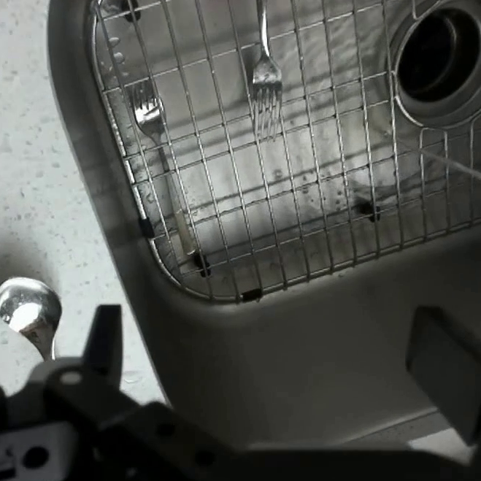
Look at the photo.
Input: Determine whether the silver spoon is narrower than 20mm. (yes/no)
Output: no
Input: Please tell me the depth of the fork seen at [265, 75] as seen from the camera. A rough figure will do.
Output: 473mm
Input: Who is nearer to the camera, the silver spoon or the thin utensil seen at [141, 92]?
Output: the silver spoon
